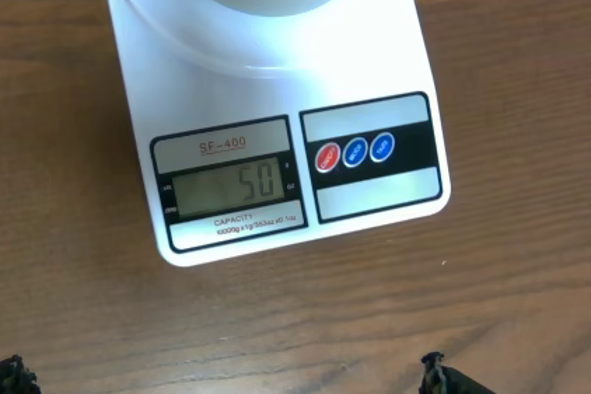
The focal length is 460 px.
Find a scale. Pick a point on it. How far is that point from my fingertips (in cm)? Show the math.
Where the fingertips would meet: pixel (227, 393), depth: about 9.5 cm
Scale: pixel (282, 98), depth: about 21.8 cm
Forward = object depth - fingertip depth = 21.8 - 9.5 = 12.3 cm
Right of the fingertips: about 2.5 cm
Down from the fingertips: about -9.8 cm
Total distance = sqrt(forward^2 + right^2 + down^2) = sqrt(12.3^2 + 2.5^2 + (-9.8)^2) = 15.9 cm
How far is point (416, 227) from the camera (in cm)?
24.4
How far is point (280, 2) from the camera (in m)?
0.19
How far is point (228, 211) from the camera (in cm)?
21.7
